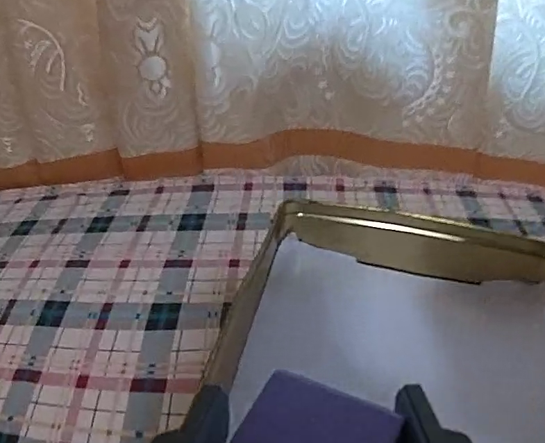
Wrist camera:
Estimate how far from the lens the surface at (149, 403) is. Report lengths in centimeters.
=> Approx. 20.7 cm.
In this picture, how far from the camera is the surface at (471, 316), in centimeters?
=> Approx. 24.5 cm.
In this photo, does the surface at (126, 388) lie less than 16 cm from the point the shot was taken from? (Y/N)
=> N.
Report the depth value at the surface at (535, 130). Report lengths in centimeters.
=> Approx. 37.7 cm.
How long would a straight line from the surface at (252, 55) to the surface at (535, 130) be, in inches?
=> Approx. 11.5 in.
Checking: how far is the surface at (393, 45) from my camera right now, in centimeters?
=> Approx. 35.0 cm.
